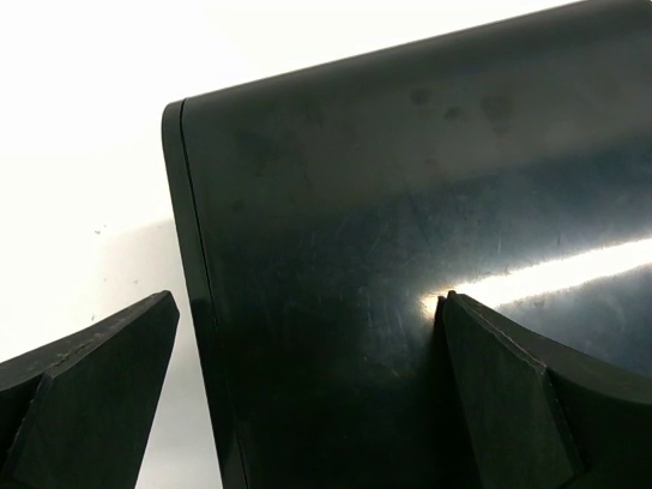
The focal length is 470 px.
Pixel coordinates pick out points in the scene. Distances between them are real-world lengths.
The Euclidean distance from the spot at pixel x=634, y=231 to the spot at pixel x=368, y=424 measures 10.7 cm.
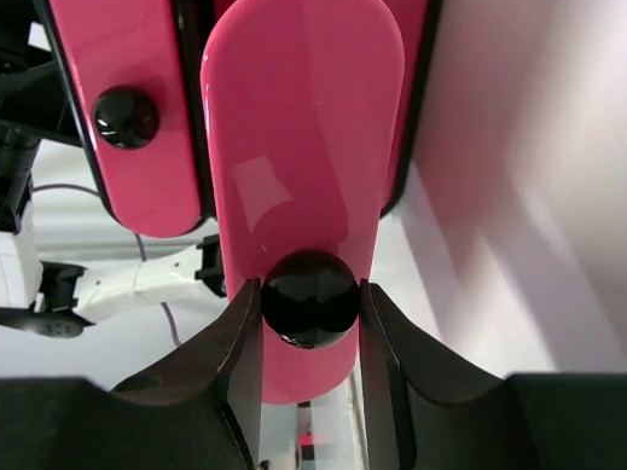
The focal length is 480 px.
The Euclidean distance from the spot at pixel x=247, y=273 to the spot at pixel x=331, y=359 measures 6.1 cm.
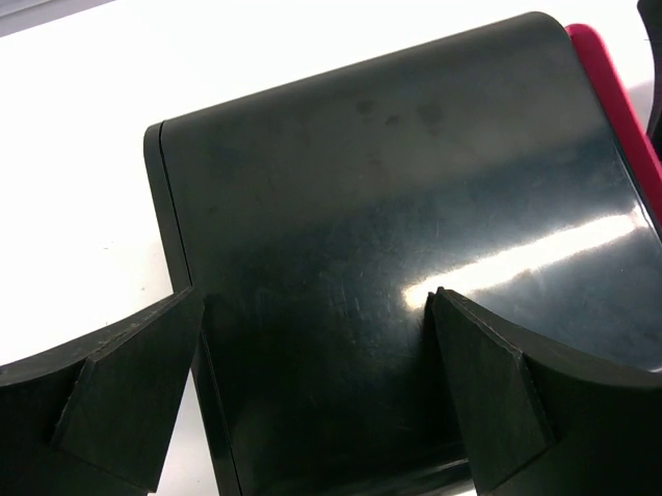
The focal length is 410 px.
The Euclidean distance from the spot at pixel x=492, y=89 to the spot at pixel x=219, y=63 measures 29.9 cm.
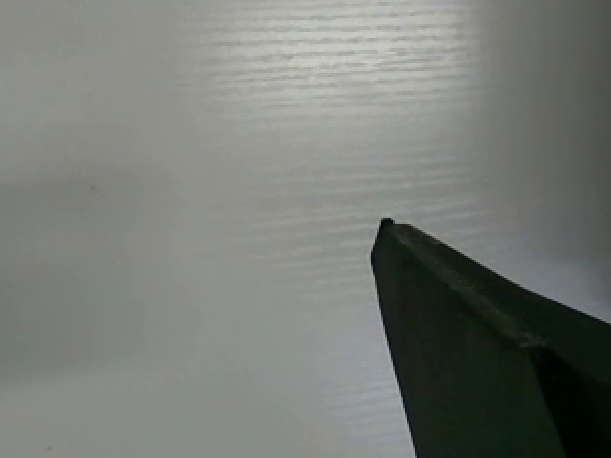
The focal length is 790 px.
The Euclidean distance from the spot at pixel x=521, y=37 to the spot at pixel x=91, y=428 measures 22.0 cm.
